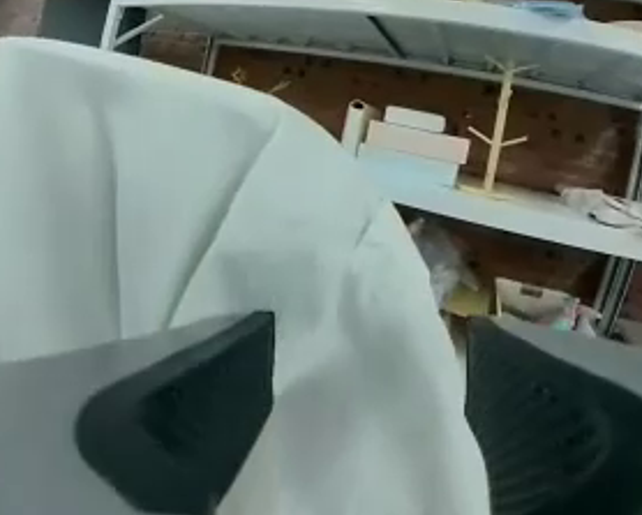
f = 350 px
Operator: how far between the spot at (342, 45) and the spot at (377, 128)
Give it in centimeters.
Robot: Roughly 65.7 centimeters.
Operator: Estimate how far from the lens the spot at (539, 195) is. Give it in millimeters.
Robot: 1008 millimeters from the camera.
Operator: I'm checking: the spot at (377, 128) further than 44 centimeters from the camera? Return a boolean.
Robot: true
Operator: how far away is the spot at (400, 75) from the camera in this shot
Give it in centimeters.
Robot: I'd estimate 121.2 centimeters.
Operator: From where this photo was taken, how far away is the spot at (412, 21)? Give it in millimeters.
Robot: 684 millimeters.
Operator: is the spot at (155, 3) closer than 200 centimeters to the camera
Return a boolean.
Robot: true
